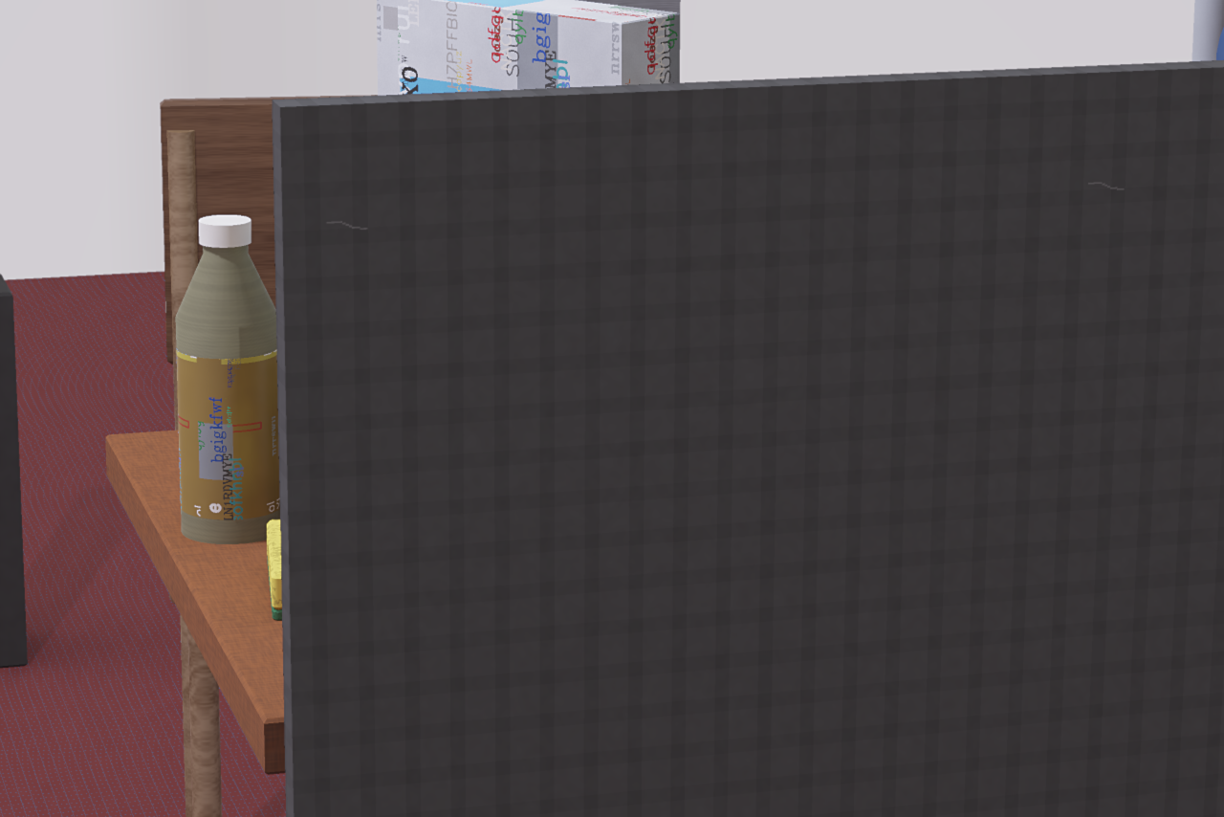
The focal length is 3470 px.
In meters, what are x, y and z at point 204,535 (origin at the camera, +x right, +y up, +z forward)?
(-0.239, -0.074, 2.029)

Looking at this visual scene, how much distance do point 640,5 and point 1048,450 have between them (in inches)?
82.90

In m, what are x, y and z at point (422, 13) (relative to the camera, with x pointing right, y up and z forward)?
(-0.111, 0.231, 2.033)

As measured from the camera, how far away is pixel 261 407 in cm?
201.5

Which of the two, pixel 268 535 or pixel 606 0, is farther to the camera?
pixel 606 0

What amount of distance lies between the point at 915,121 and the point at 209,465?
1.887 feet

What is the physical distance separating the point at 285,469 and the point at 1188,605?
461 mm

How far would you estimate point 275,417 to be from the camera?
2029 mm

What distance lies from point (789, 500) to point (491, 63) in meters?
0.463

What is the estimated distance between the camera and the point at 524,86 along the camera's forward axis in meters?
1.993

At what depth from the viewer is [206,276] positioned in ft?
6.569

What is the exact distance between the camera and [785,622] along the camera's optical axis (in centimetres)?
165.8

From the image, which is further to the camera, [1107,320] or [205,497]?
[205,497]

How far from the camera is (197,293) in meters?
2.003

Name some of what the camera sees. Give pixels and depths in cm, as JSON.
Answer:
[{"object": "bottle", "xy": [227, 392], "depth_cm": 200.4}]

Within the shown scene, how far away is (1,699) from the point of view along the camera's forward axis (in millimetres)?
4304

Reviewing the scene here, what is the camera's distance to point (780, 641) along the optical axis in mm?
1660

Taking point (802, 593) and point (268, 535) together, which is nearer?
point (802, 593)
